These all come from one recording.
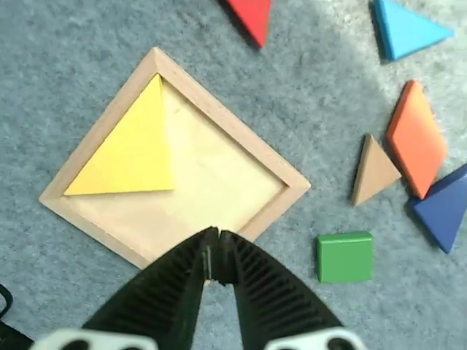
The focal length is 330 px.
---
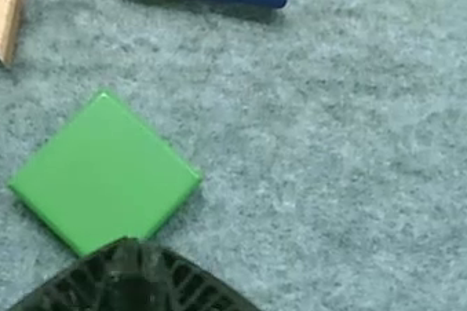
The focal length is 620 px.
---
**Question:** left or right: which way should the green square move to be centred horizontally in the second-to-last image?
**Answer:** Left.

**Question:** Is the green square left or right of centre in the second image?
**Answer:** Left.

